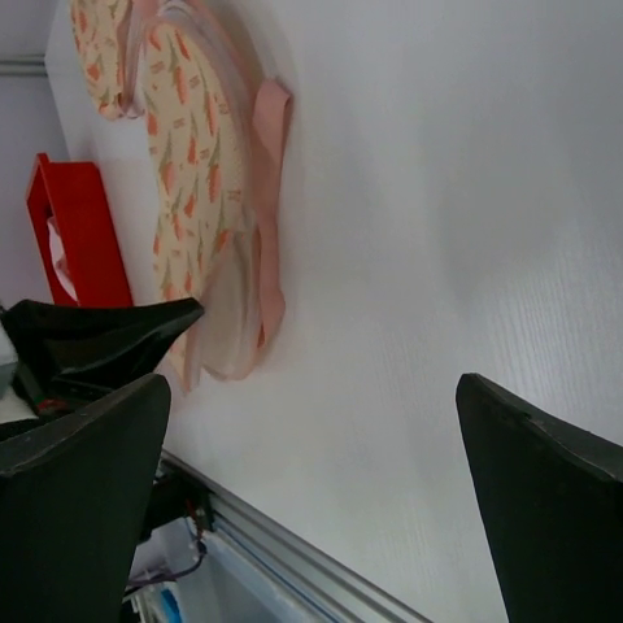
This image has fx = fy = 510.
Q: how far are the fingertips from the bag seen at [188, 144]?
30.8 centimetres
